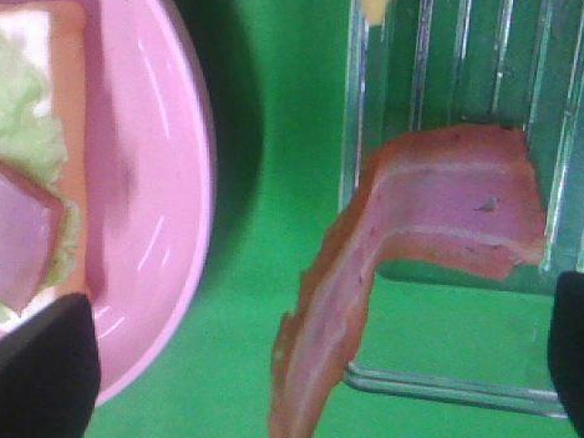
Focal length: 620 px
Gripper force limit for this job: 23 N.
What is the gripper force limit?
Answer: The gripper force limit is 23 N.
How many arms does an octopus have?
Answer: An octopus has eight arms.
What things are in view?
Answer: A pink plate holding a sandwich-like food, a strip that looks like bacon, a clear ridged tray, a green surface and dark gripper tips.
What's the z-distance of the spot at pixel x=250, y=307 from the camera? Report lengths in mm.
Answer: 224mm
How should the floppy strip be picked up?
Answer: Grip it gently near its middle and lift slowly so it doesn't tear or slip.
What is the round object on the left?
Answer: A pink plate.
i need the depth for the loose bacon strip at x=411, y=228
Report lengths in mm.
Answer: 196mm
